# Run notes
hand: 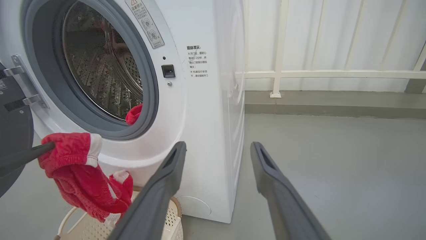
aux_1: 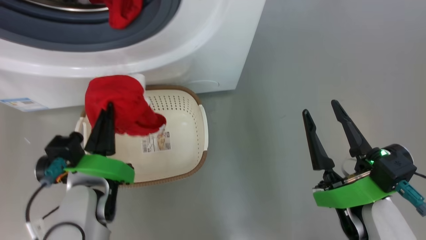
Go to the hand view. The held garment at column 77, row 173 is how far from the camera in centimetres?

27.4

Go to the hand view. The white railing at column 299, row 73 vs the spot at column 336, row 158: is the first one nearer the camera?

No

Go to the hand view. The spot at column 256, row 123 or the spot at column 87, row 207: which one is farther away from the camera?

spot at column 256, row 123

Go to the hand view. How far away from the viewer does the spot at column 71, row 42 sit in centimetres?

45.0

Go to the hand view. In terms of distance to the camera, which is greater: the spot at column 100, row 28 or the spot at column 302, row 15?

spot at column 302, row 15

